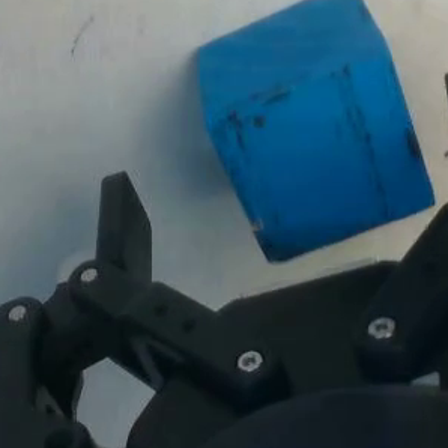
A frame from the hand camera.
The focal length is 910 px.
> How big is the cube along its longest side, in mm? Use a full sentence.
The estimated length of the cube is 69 millimeters.
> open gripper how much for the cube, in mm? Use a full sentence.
The cube has a width of 48 millimeters.
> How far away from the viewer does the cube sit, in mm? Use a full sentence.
The cube is at a depth of 231 millimeters.
